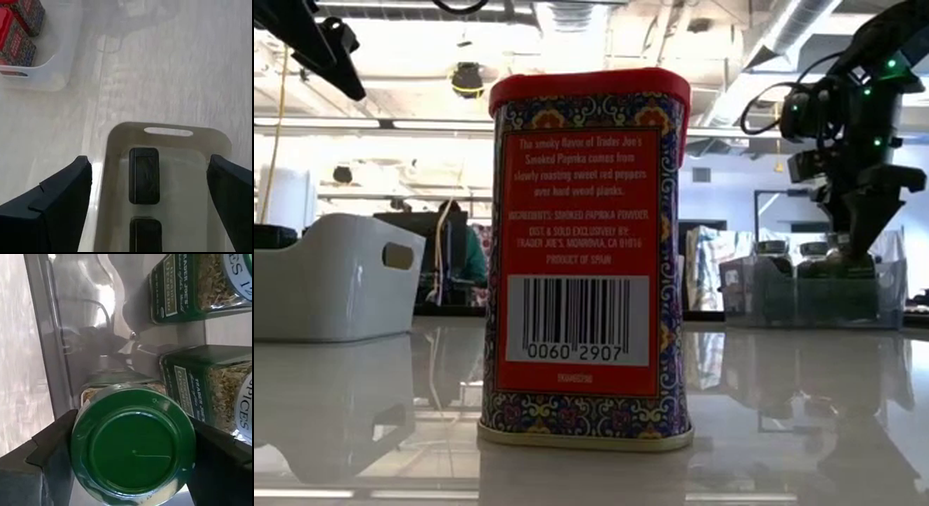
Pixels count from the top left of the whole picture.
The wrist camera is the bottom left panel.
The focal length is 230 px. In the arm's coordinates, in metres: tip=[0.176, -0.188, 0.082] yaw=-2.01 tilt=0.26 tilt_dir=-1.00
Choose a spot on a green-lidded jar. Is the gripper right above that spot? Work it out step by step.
Green-lidded jar: pixel (133, 446)
Going straight down, the gripper lands at: (126, 419)
Offset right in the picture ≈ -0.004 m
Offset up in the picture ≈ 0.000 m
Picture right, in the arm's axes = (cos(yaw), sin(yaw)) = (cos(-2.01), sin(-2.01)) = (-0.425, -0.905)
Picture up, in the arm's axes = (-sin(yaw), cos(yaw)) = (0.905, -0.425)
Move = offset right × picture right + offset up × picture up = -0.004 × (-0.425, -0.905) + 0.000 × (0.905, -0.425) = (0.002, 0.004) m
Target = tip + move = (0.176, -0.188) + (0.002, 0.004) = (0.178, -0.184) m
Distance to move = √(0.002² + 0.004²) = 0.004 m
Lined up (within 0.02 m)? 0.004 < 0.02, so yes
